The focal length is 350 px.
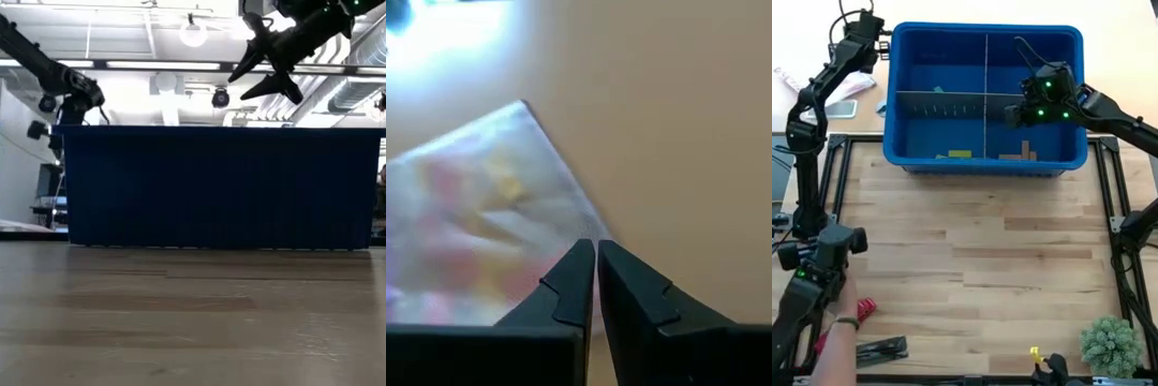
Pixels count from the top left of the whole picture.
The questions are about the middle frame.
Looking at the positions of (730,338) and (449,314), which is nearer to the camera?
(730,338)

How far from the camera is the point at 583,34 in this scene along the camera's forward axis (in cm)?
54.6

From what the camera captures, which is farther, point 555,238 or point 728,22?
point 728,22

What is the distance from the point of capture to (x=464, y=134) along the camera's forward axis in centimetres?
46.4

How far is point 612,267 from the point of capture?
8.5cm

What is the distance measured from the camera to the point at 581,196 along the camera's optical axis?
1.170 ft

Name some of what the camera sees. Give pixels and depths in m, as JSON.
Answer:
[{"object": "flat plastic packet", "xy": [472, 209], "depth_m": 0.381}]

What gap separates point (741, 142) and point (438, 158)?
363 millimetres

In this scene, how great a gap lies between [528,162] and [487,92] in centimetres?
18.1

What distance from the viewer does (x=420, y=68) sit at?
60.2cm

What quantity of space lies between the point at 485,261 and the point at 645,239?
0.512ft

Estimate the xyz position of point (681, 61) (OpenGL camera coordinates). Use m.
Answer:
(0.132, 0.170, -0.458)

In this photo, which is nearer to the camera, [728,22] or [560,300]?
[560,300]

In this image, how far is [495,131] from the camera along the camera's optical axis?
44.9cm

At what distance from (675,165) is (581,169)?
0.100 meters

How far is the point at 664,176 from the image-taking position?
362 millimetres

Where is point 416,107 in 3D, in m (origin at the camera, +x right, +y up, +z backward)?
(-0.256, 0.134, -0.532)

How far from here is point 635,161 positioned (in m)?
0.381
